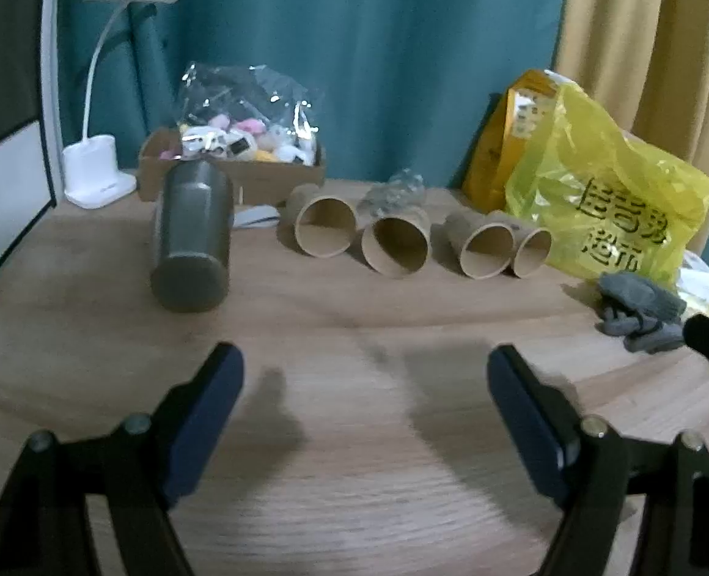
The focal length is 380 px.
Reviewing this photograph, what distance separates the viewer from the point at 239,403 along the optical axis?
258 mm

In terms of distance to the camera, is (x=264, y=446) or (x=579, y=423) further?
(x=264, y=446)

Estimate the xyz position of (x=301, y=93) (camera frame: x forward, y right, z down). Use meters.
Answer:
(0.486, -0.079, -0.277)

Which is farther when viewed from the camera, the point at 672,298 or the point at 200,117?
the point at 200,117

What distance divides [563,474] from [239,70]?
55.0cm

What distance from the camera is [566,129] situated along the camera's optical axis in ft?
1.394

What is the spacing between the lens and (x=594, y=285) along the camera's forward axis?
1.522 ft

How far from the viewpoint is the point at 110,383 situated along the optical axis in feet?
0.787

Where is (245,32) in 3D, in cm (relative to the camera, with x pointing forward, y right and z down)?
(42.4, -15.8, -35.5)

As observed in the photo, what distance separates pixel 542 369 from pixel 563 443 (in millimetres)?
297

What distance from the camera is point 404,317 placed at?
1.192 ft

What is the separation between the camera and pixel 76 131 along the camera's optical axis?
1.453ft

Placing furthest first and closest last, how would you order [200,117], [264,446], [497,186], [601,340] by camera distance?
[497,186] → [200,117] → [601,340] → [264,446]

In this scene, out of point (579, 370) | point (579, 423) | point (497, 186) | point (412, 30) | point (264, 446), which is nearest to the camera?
point (579, 423)

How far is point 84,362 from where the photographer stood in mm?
245

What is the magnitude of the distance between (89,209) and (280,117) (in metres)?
0.301

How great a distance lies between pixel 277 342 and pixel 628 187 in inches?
19.51

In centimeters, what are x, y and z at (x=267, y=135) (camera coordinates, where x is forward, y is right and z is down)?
(48.1, -12.2, -20.9)

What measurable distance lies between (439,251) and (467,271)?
0.182 ft

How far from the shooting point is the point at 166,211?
0.308 meters

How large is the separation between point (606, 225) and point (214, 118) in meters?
0.566

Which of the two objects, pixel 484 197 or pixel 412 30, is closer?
pixel 412 30

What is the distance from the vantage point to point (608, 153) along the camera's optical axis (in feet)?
1.306
